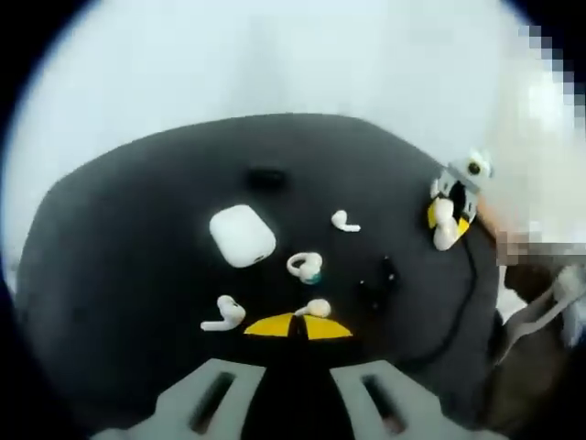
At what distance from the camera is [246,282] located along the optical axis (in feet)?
0.460

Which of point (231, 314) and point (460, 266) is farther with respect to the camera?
point (460, 266)

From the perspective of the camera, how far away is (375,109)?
692 mm

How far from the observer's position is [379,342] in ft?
0.391

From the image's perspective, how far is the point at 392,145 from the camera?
1.679ft

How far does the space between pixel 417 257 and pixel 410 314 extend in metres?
0.077

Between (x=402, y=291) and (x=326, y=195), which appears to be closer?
(x=402, y=291)

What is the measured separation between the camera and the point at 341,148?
0.381m

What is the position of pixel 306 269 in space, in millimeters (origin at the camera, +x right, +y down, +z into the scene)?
(6, 33, 144)

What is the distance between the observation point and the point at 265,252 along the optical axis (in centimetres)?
15.3

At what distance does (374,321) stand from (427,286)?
3.15 inches

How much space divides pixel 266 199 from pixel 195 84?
0.395 meters

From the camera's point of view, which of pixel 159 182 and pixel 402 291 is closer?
pixel 402 291

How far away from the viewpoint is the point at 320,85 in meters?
0.529

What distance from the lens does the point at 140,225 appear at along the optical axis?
15.4cm

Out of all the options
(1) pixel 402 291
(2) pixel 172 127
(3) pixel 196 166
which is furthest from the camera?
(2) pixel 172 127

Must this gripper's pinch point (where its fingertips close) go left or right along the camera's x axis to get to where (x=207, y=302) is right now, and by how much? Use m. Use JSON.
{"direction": "left", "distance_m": 0.064}

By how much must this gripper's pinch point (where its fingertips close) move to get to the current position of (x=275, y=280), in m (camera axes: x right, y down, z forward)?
(-0.016, -0.008, 0.023)

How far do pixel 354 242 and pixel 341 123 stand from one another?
53.0 centimetres

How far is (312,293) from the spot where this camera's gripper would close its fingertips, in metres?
0.023

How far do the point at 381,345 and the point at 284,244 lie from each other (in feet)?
0.395

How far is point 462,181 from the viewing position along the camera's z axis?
0.239 m

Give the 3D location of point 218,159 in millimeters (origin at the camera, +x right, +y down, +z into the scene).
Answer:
(-123, -100, 265)

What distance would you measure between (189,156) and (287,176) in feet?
0.557

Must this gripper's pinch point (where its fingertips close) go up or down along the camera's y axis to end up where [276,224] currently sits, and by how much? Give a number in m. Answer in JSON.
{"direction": "up", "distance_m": 0.052}

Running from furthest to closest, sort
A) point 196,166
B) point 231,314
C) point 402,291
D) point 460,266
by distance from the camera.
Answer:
point 196,166
point 460,266
point 402,291
point 231,314

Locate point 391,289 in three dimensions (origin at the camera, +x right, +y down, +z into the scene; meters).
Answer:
(0.084, 0.058, 0.156)
